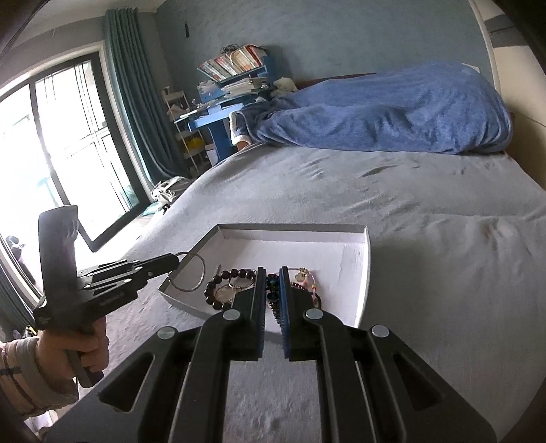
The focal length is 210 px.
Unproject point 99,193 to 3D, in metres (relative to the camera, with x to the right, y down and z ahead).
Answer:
(-1.692, -0.304, 1.565)

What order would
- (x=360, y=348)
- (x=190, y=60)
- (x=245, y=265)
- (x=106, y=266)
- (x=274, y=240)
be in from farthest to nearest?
(x=190, y=60) → (x=274, y=240) → (x=245, y=265) → (x=106, y=266) → (x=360, y=348)

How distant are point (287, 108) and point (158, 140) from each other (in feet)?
4.52

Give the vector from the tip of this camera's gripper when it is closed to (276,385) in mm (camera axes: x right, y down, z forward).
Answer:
(5, 134, 43)

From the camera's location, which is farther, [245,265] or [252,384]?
[245,265]

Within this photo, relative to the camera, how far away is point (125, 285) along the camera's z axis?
0.480 feet

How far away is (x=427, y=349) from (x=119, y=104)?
2.45 m

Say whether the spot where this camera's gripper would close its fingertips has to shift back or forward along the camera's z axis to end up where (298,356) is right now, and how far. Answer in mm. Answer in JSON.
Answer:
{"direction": "back", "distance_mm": 65}

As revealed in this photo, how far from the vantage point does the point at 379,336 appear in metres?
0.06

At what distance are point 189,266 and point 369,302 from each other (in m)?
0.30

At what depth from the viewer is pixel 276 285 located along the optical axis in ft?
0.36

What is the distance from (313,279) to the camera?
0.28 metres

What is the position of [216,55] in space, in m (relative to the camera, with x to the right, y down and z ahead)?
(-0.512, -1.621, 1.488)

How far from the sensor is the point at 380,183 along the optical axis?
18.46 inches

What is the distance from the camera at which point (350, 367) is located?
0.05 m

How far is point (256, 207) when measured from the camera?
20.73 inches

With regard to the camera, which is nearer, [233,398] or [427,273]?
[233,398]

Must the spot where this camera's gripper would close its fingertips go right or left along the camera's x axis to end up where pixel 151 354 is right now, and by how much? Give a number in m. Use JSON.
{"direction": "left", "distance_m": 0.041}

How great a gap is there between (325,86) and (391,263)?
43.18 inches

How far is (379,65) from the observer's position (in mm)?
1074

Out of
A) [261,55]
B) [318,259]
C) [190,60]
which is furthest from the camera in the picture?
[190,60]

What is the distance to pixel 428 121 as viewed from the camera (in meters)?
0.58

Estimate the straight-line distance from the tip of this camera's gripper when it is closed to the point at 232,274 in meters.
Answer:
0.20

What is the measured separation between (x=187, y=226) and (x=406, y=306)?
516 millimetres

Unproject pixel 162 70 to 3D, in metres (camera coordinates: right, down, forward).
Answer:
(-1.210, -1.722, 1.661)

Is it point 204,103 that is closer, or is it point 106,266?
point 106,266

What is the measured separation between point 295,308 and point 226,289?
0.25 m
